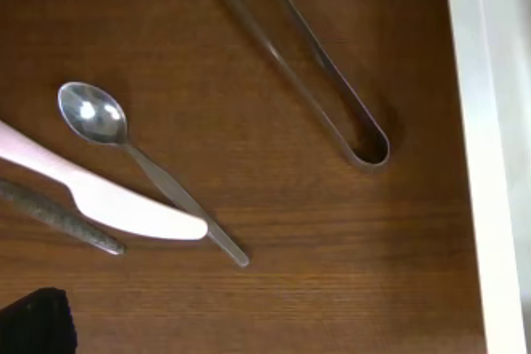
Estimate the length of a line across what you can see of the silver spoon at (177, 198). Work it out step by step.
True size ≈ 13.9 cm
Opposite edges: (64, 85), (245, 266)
Size in the image = √((245 - 64)² + (266 - 85)²) = 256 px
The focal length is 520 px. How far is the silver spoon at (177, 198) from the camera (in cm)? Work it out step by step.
Distance = focal length · true size / size in the image = 520 · 13.9 / 256 = 28.2 cm
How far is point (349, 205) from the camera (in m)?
0.294
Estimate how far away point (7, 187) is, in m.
0.288
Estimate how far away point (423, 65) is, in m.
0.313
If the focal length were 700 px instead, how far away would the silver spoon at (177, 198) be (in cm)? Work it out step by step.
Distance = focal length · true size / size in the image = 700 · 13.9 / 256 = 38.0 cm
